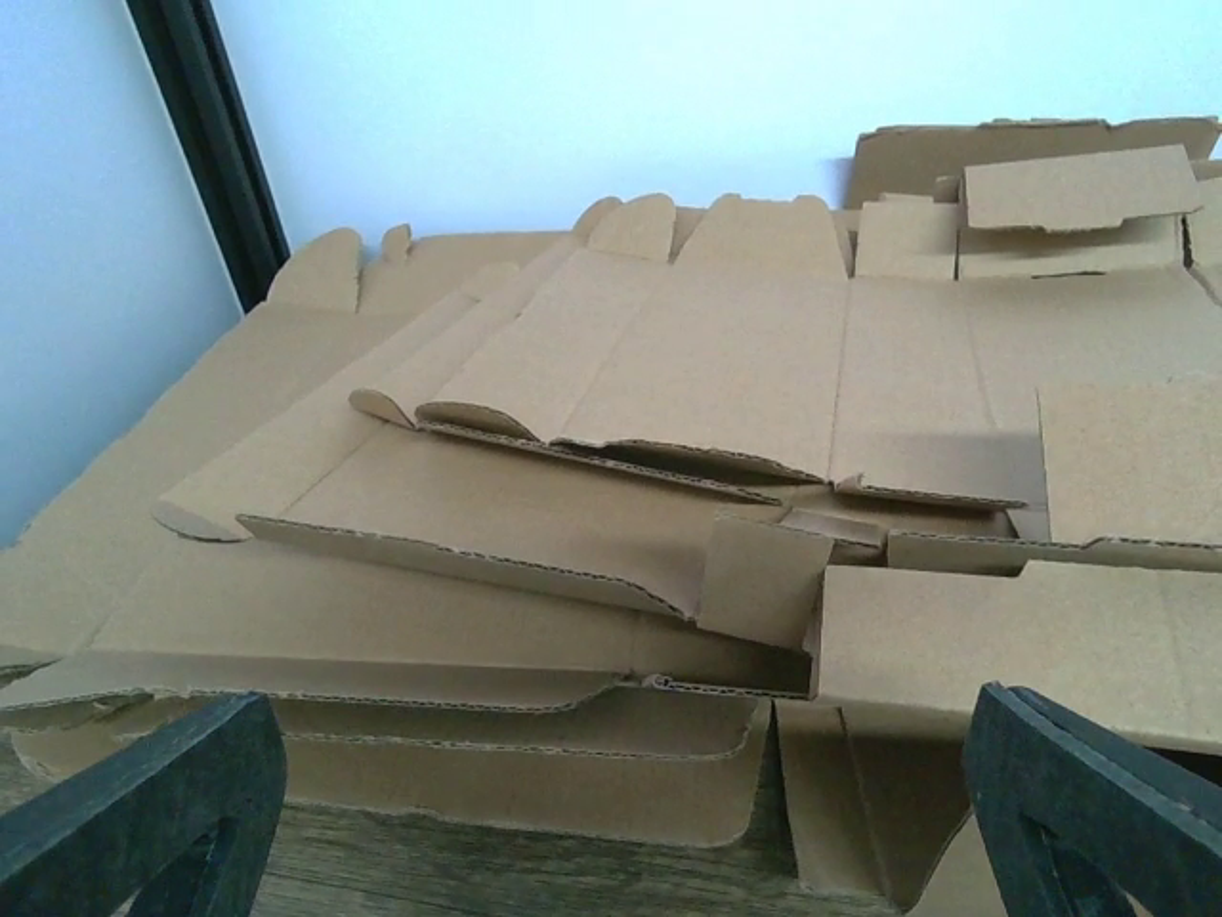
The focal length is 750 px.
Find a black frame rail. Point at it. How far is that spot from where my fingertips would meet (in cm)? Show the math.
Where the fingertips would meet: at (623, 737), depth ≈ 9.5 cm
Black frame rail: at (180, 33), depth ≈ 38.9 cm
Ahead = object depth - fingertip depth = 38.9 - 9.5 = 29.4 cm
Right of the fingertips ≈ -23.2 cm
Down from the fingertips ≈ -26.2 cm
Straight-line distance = √(ahead² + right² + down²) = √(29.4² + (-23.2)² + (-26.2)²) = 45.7 cm
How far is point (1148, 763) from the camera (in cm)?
7.1
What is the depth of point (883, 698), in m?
0.142
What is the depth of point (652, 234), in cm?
39.1
